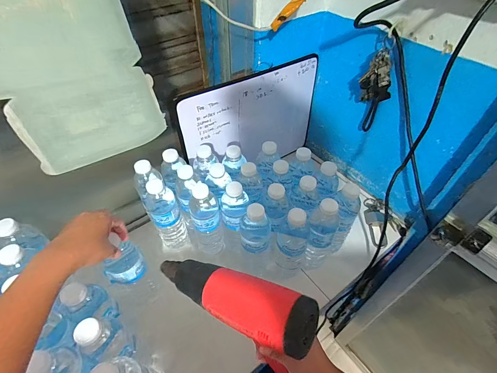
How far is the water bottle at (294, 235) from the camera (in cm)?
53.7
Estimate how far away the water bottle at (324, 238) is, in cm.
54.3
